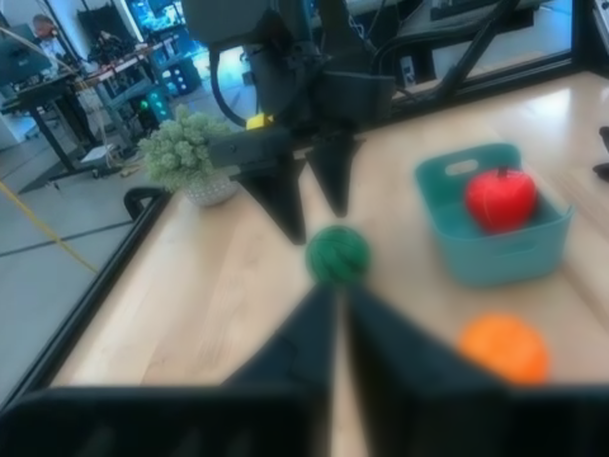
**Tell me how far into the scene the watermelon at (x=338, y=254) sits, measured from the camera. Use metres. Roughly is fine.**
0.36 meters

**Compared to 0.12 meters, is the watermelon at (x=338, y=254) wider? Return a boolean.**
false

